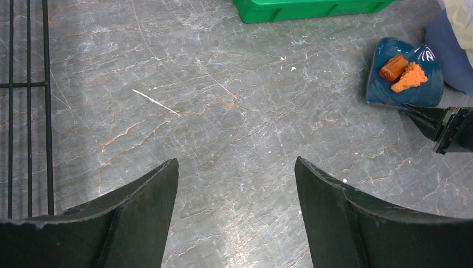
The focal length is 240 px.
The breadth of the food located at column 391, row 71 is about 0.04m.
Along the camera's viewing axis, the blue plate is 0.46m out.
